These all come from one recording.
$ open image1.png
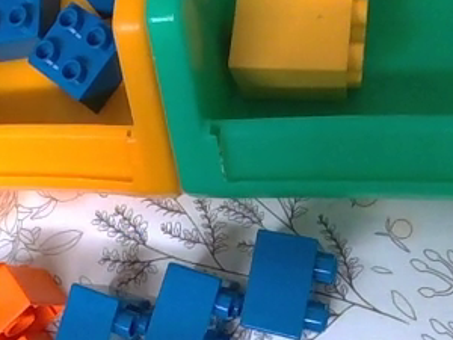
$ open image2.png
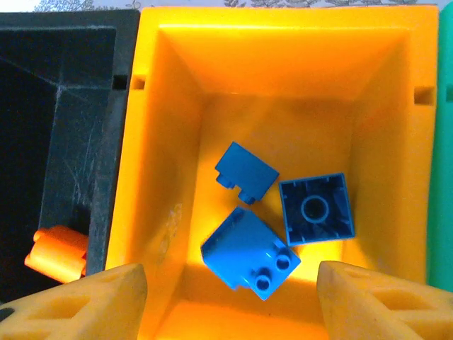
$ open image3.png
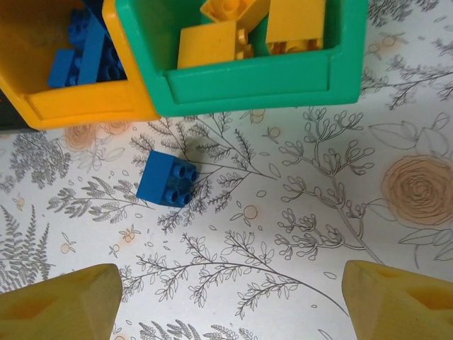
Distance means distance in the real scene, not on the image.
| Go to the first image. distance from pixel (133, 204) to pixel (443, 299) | 12 cm |
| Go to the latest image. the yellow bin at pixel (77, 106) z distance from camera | 20 cm |
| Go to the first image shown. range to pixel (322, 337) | 21 cm |
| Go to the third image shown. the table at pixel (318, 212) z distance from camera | 16 cm |
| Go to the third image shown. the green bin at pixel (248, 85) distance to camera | 15 cm |
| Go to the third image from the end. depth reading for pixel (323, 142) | 18 cm |
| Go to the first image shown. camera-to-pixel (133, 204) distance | 24 cm |
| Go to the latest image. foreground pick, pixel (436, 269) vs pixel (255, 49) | Pixel (436, 269) |
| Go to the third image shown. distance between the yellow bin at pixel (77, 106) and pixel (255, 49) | 13 cm |
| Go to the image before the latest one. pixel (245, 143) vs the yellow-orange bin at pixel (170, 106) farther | Pixel (245, 143) |
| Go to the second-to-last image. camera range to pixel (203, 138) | 19 cm |
